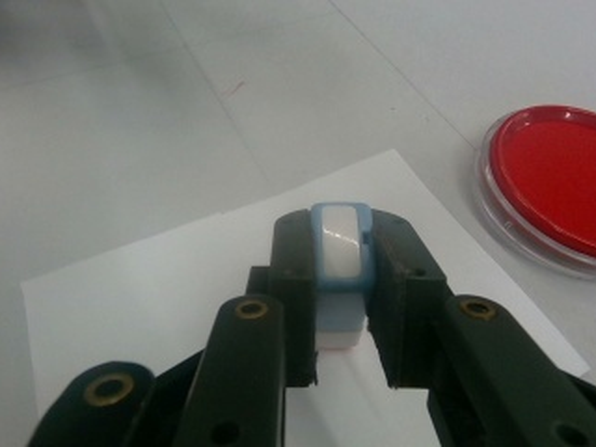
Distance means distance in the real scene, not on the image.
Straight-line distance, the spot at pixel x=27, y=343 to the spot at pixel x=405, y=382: 112 millimetres.
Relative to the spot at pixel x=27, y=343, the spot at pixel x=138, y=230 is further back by 24 millimetres.
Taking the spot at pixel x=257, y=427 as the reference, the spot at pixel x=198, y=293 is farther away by 88 millimetres.
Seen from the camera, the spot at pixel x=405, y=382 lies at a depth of 75 millimetres.
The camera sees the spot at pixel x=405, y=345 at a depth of 73 millimetres.
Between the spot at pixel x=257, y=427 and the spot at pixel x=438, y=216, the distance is 129 millimetres.
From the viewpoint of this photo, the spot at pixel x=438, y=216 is 158 millimetres away.
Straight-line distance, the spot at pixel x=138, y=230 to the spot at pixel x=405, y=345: 108 millimetres.
